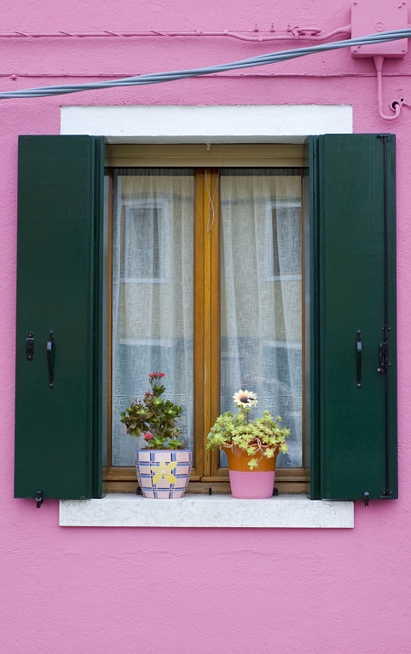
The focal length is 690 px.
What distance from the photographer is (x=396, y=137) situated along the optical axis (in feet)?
11.8

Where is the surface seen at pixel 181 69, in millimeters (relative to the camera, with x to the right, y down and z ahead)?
(-129, -1370, 3652)

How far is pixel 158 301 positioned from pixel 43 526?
1.36 m

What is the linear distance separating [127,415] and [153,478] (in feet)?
1.35

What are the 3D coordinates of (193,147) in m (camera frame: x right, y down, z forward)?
(-0.06, -0.99, 3.81)

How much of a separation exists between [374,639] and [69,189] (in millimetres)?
2754

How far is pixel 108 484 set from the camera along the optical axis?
12.4ft

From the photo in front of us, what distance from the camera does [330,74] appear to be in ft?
11.9

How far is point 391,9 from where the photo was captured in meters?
3.58

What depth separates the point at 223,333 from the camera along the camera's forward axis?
3.90 metres

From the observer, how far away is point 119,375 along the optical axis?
3900 mm

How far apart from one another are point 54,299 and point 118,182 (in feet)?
2.73

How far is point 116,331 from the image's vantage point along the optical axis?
390 cm

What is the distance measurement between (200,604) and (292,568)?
49 centimetres

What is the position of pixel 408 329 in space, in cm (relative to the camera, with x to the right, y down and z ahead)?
(105, 1, 357)

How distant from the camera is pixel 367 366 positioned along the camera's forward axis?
3480 mm

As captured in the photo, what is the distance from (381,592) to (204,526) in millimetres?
950

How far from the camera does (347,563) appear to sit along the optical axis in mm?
3467
